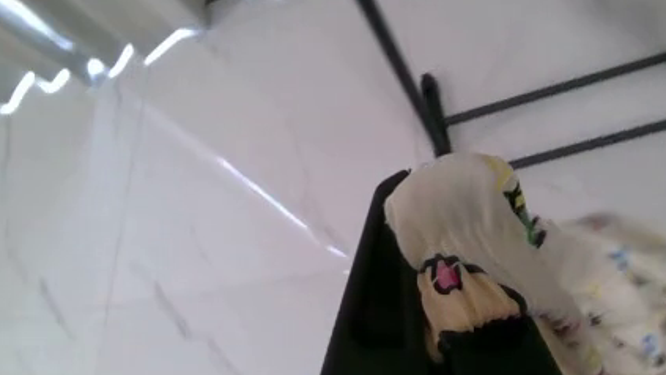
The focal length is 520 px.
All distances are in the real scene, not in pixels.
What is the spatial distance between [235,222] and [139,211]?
0.982ft

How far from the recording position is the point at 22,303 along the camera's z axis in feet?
4.51

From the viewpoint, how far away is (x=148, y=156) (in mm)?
1416

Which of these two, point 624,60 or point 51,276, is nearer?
point 624,60

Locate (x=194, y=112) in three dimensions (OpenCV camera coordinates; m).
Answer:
(-0.370, -0.201, 1.423)

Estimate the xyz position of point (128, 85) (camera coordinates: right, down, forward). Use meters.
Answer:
(-0.602, -0.300, 1.572)

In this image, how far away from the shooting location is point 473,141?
1.05 m

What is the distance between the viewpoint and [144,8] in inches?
58.28

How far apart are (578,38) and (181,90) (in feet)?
3.39

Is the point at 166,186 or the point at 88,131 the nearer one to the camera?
the point at 166,186

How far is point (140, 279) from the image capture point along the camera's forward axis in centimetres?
125.3

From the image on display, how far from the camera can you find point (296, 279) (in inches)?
42.65

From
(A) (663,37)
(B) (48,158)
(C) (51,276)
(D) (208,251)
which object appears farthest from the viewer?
(B) (48,158)

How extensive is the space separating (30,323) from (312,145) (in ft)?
2.79

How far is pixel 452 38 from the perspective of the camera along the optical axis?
118.2cm

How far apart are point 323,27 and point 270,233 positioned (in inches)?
22.68

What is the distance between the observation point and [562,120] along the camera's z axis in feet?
3.24

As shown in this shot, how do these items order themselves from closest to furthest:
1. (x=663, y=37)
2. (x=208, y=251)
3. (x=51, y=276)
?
(x=663, y=37) → (x=208, y=251) → (x=51, y=276)

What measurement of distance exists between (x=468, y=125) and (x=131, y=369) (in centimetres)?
91.2

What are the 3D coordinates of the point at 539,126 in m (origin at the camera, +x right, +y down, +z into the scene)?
(0.416, -0.122, 1.003)

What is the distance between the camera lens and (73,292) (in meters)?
1.32

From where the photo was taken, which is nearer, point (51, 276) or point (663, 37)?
point (663, 37)

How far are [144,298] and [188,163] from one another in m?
0.35
